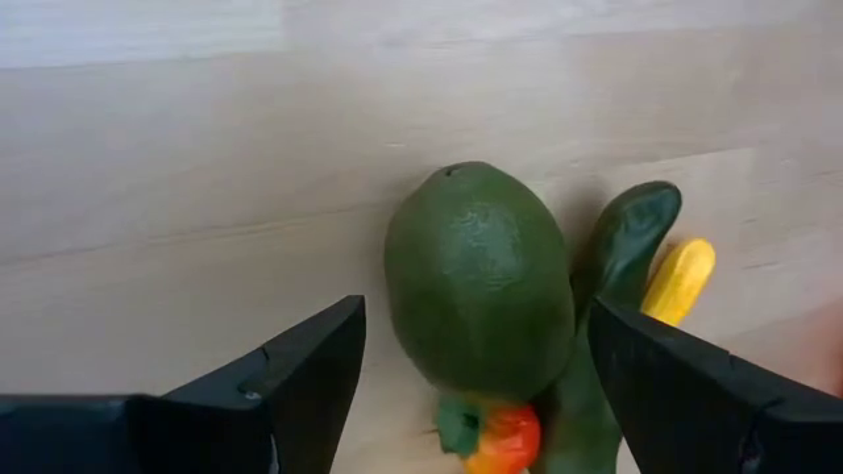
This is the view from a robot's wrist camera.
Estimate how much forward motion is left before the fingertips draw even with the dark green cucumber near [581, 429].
around 3.0 cm
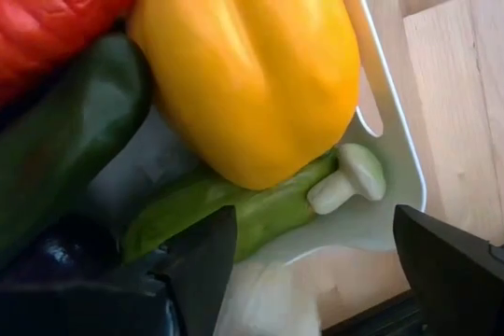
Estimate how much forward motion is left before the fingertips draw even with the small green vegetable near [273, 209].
around 2.6 cm
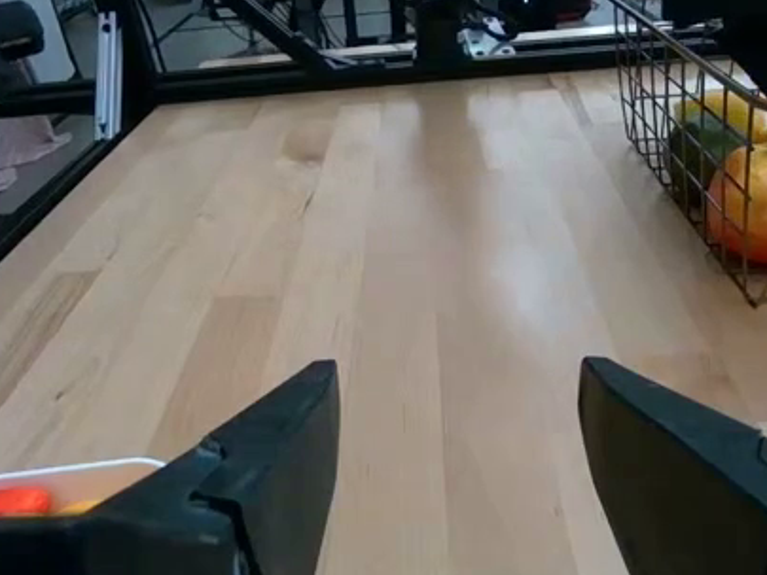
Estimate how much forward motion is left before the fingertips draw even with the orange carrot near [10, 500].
around 4.5 cm
